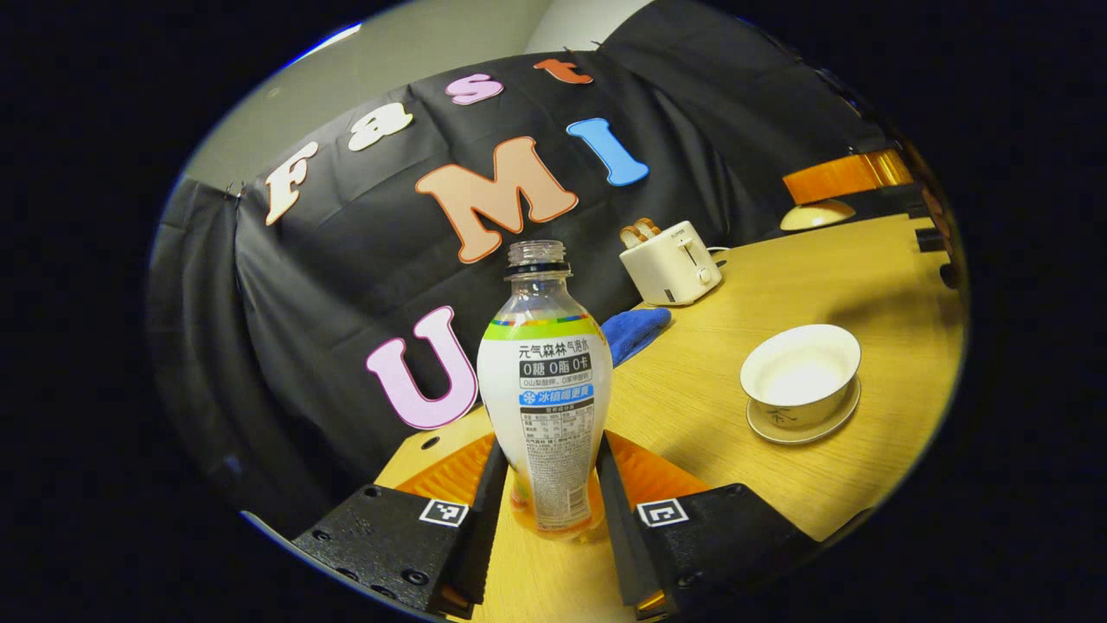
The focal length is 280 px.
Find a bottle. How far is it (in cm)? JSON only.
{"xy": [543, 356], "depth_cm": 9.2}
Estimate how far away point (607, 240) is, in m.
0.702
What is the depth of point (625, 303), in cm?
70.7
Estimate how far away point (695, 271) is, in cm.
46.8
